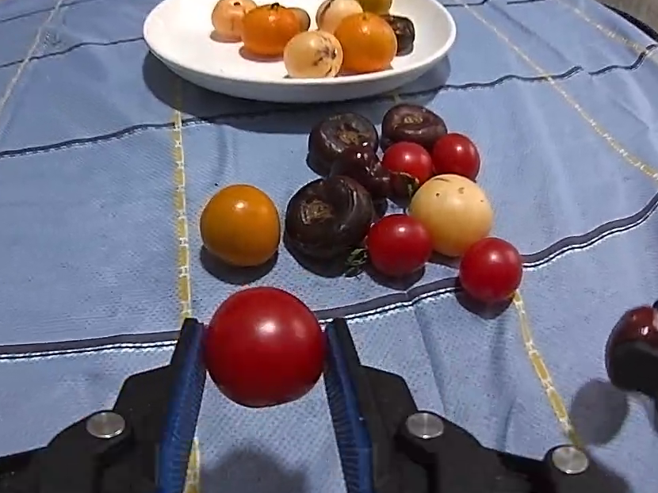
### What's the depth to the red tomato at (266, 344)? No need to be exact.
11cm

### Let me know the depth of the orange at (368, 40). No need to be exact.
32cm

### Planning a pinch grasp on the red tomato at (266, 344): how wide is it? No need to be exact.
3cm

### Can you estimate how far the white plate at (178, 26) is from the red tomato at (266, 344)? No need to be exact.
36cm

